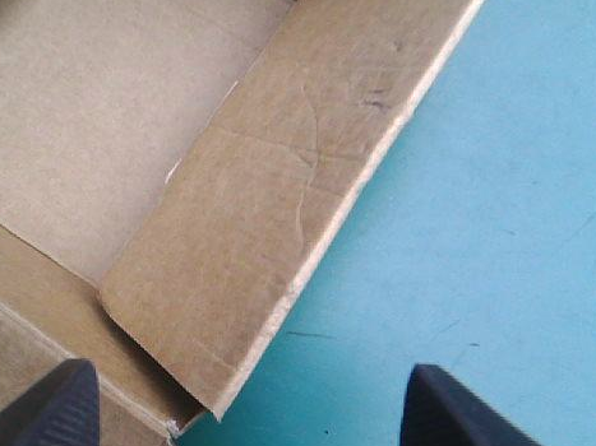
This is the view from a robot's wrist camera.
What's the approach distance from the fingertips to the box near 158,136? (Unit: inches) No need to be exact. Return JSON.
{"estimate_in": 8}
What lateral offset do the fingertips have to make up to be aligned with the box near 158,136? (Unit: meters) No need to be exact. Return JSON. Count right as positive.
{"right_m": -0.04}
